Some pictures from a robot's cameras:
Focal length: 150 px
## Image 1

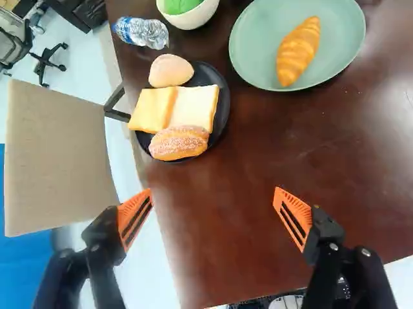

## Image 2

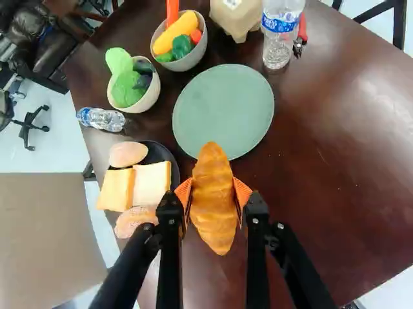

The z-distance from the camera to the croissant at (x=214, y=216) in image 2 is 0.171 metres.
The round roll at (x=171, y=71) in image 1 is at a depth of 0.349 metres.
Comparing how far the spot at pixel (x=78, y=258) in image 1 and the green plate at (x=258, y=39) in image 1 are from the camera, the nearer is the spot at pixel (x=78, y=258) in image 1.
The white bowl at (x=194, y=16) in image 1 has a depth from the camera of 0.355 metres.
